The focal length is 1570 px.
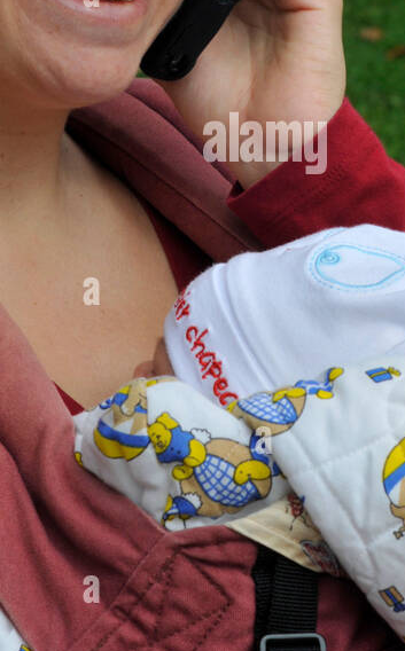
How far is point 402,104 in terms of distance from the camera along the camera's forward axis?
6832 mm

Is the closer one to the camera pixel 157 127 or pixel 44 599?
pixel 44 599

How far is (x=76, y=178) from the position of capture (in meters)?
2.21

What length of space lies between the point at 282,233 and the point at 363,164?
15cm

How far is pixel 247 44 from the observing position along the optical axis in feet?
7.73

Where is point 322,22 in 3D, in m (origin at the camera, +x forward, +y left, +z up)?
(2.31, -0.18, 0.45)

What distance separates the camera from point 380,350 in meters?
1.77

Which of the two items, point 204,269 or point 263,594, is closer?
point 263,594

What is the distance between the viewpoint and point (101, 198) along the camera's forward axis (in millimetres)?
2229

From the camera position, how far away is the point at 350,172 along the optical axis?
7.15 ft

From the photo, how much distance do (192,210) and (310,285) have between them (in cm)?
44

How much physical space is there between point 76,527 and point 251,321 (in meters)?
0.34

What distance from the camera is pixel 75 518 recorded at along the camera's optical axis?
163cm

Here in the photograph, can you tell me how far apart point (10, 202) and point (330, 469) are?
0.65 meters

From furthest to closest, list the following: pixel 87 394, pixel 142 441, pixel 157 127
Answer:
pixel 157 127, pixel 87 394, pixel 142 441

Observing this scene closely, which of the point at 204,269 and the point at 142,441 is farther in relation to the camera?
the point at 204,269

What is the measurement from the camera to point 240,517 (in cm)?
164

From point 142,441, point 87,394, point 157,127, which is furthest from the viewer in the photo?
point 157,127

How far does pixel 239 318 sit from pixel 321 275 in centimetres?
11

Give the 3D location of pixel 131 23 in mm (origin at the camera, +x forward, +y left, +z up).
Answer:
(1893, 87, 367)

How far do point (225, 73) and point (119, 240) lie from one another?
1.04 ft

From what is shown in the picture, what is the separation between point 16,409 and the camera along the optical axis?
1.67 m

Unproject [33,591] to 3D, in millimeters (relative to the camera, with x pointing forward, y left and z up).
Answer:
(1614, 169, -266)
